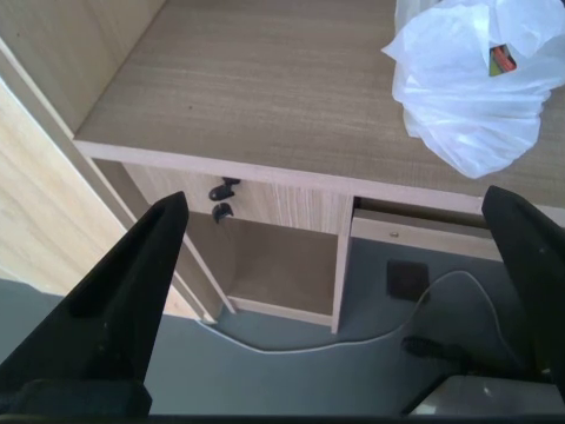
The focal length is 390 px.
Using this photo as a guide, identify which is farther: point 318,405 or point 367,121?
point 318,405

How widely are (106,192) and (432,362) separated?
813 mm

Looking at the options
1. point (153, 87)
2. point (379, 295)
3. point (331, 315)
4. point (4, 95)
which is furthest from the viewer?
point (379, 295)

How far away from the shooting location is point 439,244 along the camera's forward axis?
480 mm

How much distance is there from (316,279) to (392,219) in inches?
19.77

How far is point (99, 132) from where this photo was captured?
1.408 ft

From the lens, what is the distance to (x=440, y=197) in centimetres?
36.5

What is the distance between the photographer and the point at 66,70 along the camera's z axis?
407 mm

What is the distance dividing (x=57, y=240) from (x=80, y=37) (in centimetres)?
37.5

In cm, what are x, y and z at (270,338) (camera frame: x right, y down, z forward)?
(-3.1, 32.1, 97.2)

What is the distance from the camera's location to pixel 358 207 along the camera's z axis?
0.460 meters

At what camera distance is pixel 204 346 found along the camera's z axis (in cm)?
97.5

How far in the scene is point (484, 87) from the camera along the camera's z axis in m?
0.296

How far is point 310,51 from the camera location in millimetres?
484

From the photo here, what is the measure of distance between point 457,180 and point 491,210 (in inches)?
10.54

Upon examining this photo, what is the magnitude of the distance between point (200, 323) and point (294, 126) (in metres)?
0.739

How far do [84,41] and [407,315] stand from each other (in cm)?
89.0

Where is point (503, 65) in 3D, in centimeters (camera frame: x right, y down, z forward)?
(16.9, -11.2, 28.8)

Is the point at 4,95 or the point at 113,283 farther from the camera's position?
the point at 4,95

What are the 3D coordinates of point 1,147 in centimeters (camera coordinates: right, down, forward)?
(-31.7, -7.2, 44.4)

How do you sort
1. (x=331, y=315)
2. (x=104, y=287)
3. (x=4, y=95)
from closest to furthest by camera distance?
(x=104, y=287) < (x=4, y=95) < (x=331, y=315)

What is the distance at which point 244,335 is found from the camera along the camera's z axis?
98.3 centimetres

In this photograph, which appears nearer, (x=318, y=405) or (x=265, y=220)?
(x=265, y=220)
